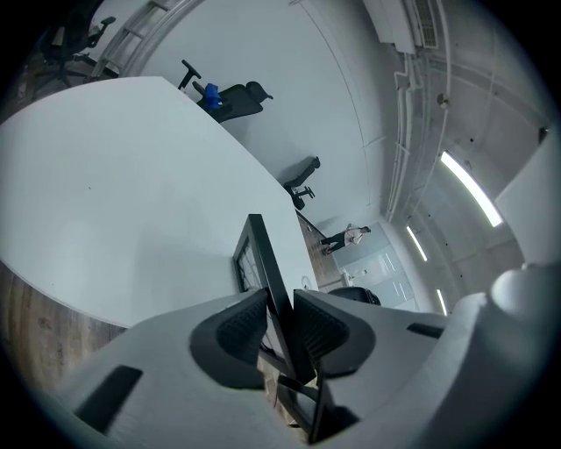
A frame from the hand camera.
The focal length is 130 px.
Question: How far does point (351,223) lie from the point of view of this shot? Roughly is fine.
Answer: 5.0 m

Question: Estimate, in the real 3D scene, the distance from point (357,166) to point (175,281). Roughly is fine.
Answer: 3.6 m

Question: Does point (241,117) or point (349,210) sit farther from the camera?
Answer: point (349,210)

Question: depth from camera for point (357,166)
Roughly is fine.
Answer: 2.7 m

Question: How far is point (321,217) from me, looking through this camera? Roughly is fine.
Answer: 4.2 m

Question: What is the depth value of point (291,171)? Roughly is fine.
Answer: 2.6 m

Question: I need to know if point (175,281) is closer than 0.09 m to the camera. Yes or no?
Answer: no

